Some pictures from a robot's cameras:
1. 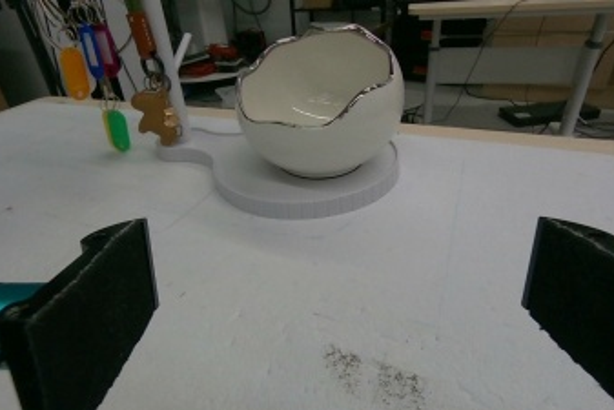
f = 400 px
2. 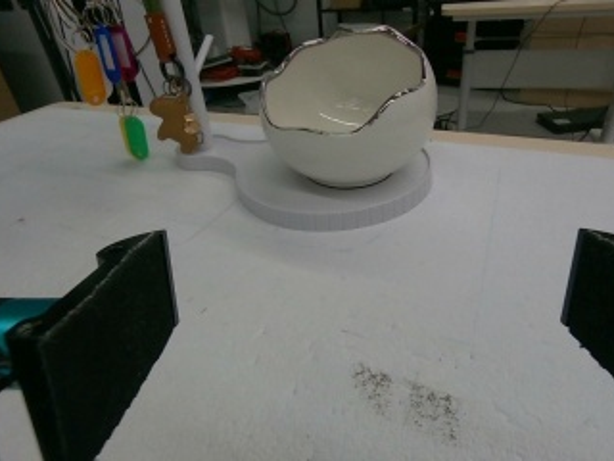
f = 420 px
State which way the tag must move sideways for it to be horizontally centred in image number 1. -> right
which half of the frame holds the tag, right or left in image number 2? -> left
